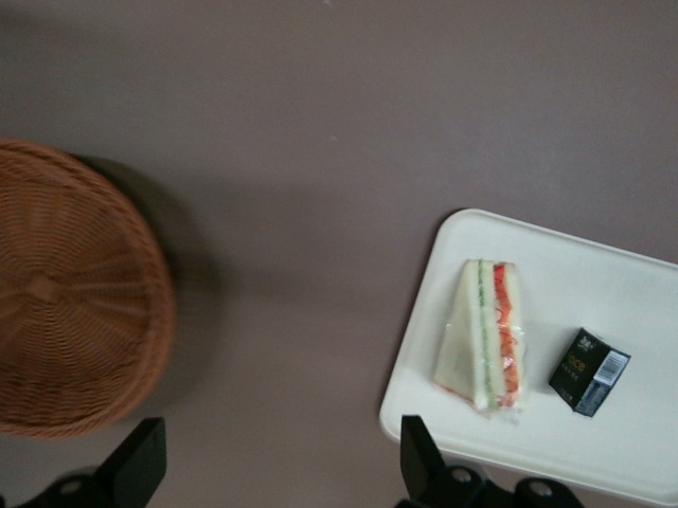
tray visible = Y
camera depth of pixel (580,232) (millimetres) = 410
